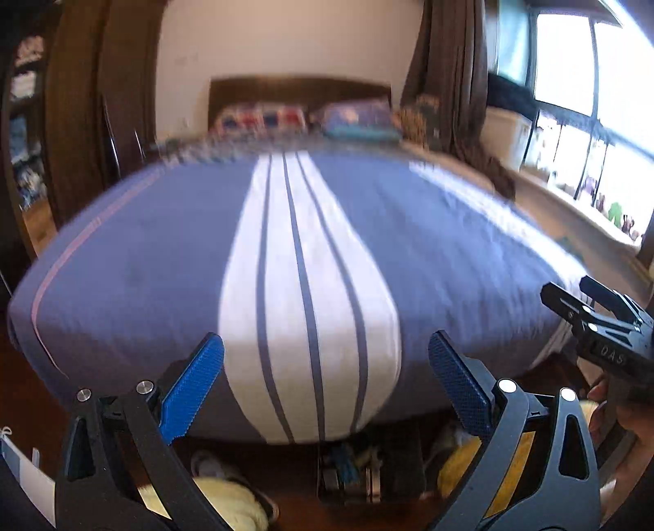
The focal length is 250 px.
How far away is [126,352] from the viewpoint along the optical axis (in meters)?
0.211

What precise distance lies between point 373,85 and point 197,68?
1451 mm

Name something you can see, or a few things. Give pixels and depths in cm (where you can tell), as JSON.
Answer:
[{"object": "bright window", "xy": [572, 82]}, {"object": "dark container", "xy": [352, 474], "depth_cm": 44.8}, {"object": "white striped band", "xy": [303, 286]}, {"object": "dark headboard", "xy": [299, 92], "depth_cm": 160.4}, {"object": "bed", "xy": [164, 253], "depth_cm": 33.8}]

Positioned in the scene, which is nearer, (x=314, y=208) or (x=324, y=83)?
(x=314, y=208)

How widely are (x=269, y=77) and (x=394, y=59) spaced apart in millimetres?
1047

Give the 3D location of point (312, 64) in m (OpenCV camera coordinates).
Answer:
(-0.126, -1.570, 1.527)

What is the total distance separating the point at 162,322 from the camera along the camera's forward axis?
0.239 meters

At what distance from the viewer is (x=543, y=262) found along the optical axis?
1.357 ft

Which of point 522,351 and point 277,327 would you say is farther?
point 522,351

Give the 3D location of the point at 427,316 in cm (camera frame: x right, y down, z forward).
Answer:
(12.1, 6.3, 28.6)

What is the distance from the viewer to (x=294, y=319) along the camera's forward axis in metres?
0.263

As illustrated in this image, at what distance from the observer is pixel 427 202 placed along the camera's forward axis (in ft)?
2.038

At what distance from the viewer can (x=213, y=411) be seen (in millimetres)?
255

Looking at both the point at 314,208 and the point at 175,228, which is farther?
the point at 314,208

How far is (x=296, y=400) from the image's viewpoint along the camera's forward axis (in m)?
0.264

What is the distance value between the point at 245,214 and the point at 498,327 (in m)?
0.477

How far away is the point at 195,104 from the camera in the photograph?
1.528 meters

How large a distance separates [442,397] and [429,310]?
19.0 centimetres
